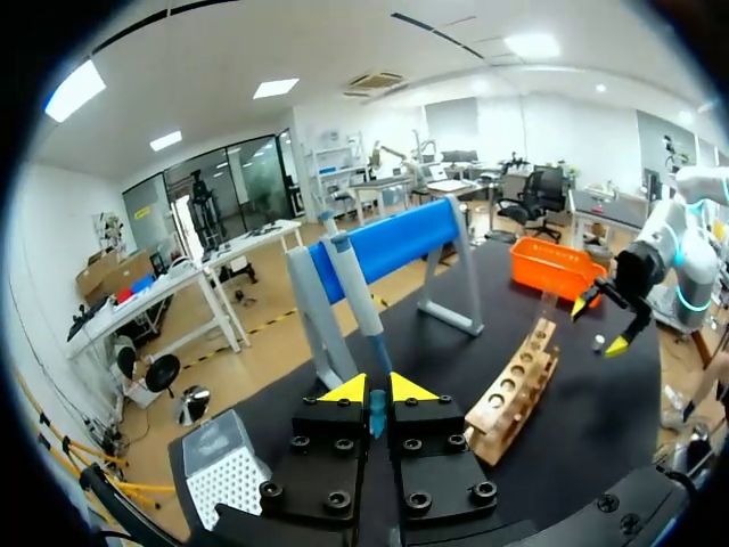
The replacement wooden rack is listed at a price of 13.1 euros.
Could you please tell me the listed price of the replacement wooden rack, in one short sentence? The listed price is 13.1 euros.
Is the blue crossbar at pixel (x=393, y=234) less than 0.42 feet out from the lens? Reply YES or NO. NO
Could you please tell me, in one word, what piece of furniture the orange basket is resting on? Table
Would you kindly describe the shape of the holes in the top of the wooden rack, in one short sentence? The holes are round.
Need the farther of the spot at (x=283, y=196) and the spot at (x=216, y=141) from the camera. Tell me briefly. The spot at (x=283, y=196), I'd say.
Is the spot at (x=514, y=138) further back in the scene than the spot at (x=562, y=248)? Reply YES or NO. YES
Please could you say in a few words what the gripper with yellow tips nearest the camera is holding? A pipette-like tool
